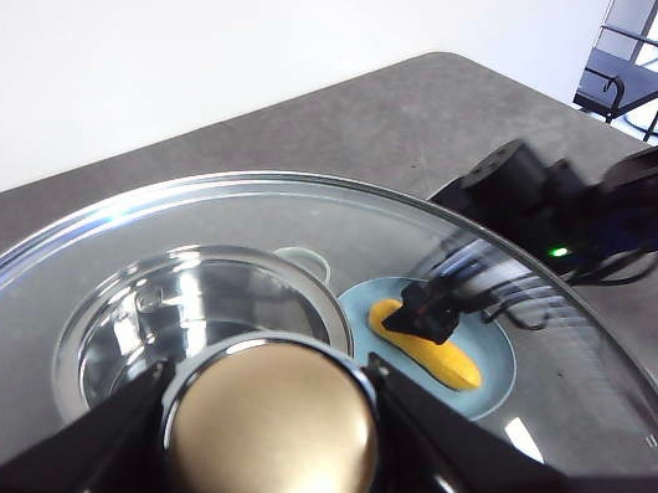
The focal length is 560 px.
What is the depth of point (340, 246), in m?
0.674
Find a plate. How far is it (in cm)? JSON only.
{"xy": [492, 365], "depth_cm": 59.3}
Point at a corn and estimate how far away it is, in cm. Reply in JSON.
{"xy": [427, 348], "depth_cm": 59.0}
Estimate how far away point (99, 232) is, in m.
0.216
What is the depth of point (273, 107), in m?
1.021
